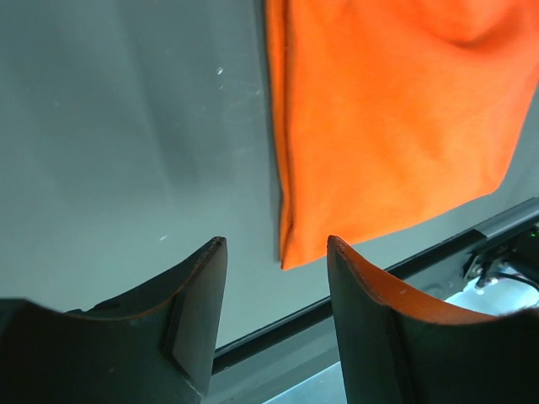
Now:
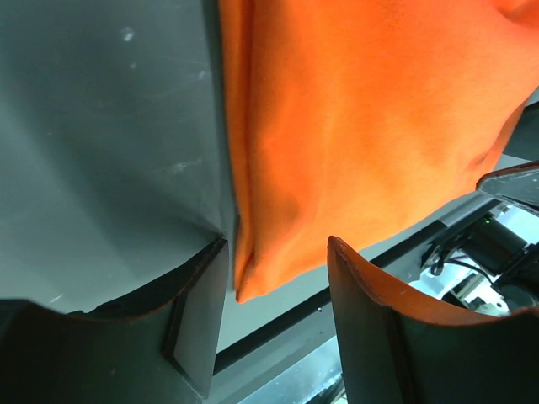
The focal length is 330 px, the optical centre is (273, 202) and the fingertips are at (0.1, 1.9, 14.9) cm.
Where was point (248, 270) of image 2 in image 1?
[289, 239]
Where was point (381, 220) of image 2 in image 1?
[399, 208]
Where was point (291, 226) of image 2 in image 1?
[320, 204]
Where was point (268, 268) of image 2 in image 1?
[305, 239]
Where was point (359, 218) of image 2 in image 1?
[378, 204]
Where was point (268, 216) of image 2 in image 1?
[300, 188]
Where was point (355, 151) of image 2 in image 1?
[363, 145]
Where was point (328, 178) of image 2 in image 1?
[346, 165]
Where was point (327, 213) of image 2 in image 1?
[348, 195]
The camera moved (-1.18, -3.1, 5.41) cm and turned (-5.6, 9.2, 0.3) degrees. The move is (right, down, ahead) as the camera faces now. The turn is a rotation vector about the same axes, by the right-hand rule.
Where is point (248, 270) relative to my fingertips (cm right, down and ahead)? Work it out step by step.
Same point in image 1: (289, 239)
Lens distortion: small
With the camera's turn undone = (289, 239) rotated by (5.6, -9.2, -0.3) degrees = (236, 207)
Parallax in y = 207 - 270 = -63 px
Pixels from centre = 207 - 202 = 5 px
Depth = (focal length * move down - pixels from centre * move ahead) / parallax = (330 * (-3.1) - 5 * 5.41) / (-63) = (-1023 - 27.05) / (-63) = -1050.05 / (-63) = 16.7 cm
Right of the camera = (x - centre x) * depth / focal length = (248 - 273) * 16.7 / 330 = -1.3 cm
Down from the camera = (y - centre y) * depth / focal length = (270 - 202) * 16.7 / 330 = 3.4 cm
From the fingertips = (right, down, depth) - fingertips = (-1.3, 3.4, 16.7) - (0.1, 1.9, 14.9) = (-1.4, 1.5, 1.8) cm
Between the fingers? no
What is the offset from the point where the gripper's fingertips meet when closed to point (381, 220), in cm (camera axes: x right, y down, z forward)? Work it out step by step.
Same point in image 1: (399, 208)
Lens distortion: small
With the camera's turn undone = (399, 208) rotated by (5.6, -9.2, -0.3) degrees = (342, 176)
Parallax in y = 176 - 220 = -44 px
Pixels from centre = 176 - 202 = -26 px
Depth = (focal length * move down - pixels from centre * move ahead) / parallax = (330 * (-3.1) - (-26) * 5.41) / (-44) = (-1023 - (-140.66)) / (-44) = -882.34 / (-44) = 20.1 cm
Right of the camera = (x - centre x) * depth / focal length = (381 - 273) * 20.1 / 330 = 6.6 cm
Down from the camera = (y - centre y) * depth / focal length = (220 - 202) * 20.1 / 330 = 1.1 cm
From the fingertips = (right, down, depth) - fingertips = (6.6, 1.1, 20.1) - (0.1, 1.9, 14.9) = (6.5, -0.8, 5.2) cm
Between the fingers? no
